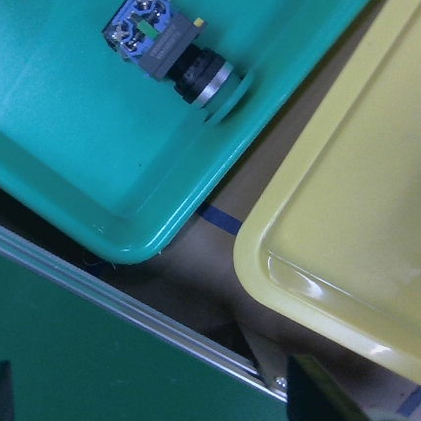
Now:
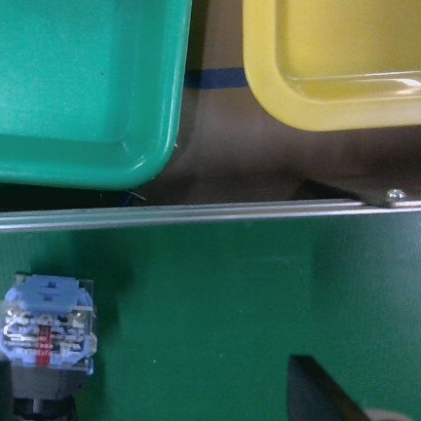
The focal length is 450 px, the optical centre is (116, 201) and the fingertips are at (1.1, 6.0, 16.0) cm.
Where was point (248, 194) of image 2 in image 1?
[189, 308]
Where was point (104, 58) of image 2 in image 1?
[148, 156]
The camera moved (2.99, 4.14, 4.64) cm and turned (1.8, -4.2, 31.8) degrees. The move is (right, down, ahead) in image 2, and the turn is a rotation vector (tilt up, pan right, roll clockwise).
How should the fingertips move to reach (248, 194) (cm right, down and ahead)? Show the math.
In image 1: (189, 308)
Lens distortion: small
With the camera's turn undone = (189, 308) rotated by (-1.8, 4.2, -31.8) degrees = (273, 259)
Disparity in y = 259 - 194 = 65 px
Pixels from centre = 259 - 201 = 58 px
Depth = (focal length * move down - pixels from centre * move ahead) / disparity = (450 * 4.14 - 58 * 4.64) / 65 = (1863 - 269.12) / 65 = 1593.88 / 65 = 24.5 cm
Right of the camera = (x - centre x) * depth / focal length = (248 - 116) * 24.5 / 450 = 7.2 cm
Down from the camera = (y - centre y) * depth / focal length = (194 - 201) * 24.5 / 450 = -0.4 cm
From the fingertips = (right, down, depth) - fingertips = (7.2, -0.4, 24.5) - (1.1, 6.0, 16.0) = (6.1, -6.4, 8.5) cm
Between the fingers? no
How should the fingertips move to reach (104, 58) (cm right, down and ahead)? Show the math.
In image 1: (148, 156)
Lens distortion: small
With the camera's turn undone = (148, 156) rotated by (-1.8, 4.2, -31.8) degrees = (155, 150)
Disparity in y = 150 - 58 = 92 px
Pixels from centre = 150 - 201 = -51 px
Depth = (focal length * move down - pixels from centre * move ahead) / disparity = (450 * 4.14 - (-51) * 4.64) / 92 = (1863 - (-236.64)) / 92 = 2099.64 / 92 = 22.8 cm
Right of the camera = (x - centre x) * depth / focal length = (104 - 116) * 22.8 / 450 = -0.6 cm
Down from the camera = (y - centre y) * depth / focal length = (58 - 201) * 22.8 / 450 = -7.2 cm
From the fingertips = (right, down, depth) - fingertips = (-0.6, -7.2, 22.8) - (1.1, 6.0, 16.0) = (-1.7, -13.2, 6.8) cm
Between the fingers? no
